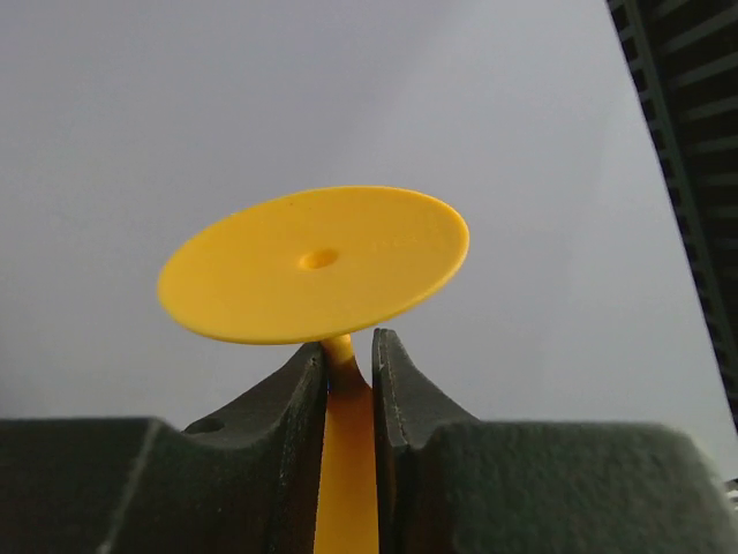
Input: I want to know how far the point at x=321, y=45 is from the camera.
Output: around 21.2 inches
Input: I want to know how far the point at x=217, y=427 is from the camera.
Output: around 2.8 inches
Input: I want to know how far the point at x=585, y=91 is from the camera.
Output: around 21.2 inches
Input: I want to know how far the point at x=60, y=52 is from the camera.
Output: around 21.6 inches
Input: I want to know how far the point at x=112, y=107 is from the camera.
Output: around 21.9 inches
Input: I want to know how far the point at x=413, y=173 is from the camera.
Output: around 22.1 inches
